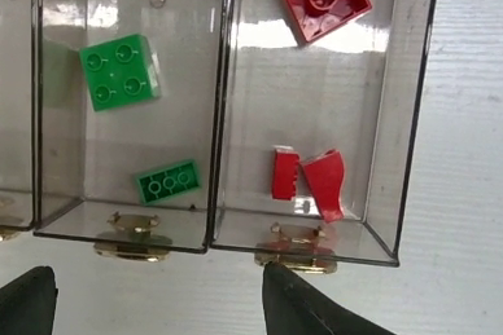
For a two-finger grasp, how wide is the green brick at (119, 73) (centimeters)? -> 3.3 centimeters
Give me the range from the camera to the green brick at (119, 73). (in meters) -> 0.252 meters
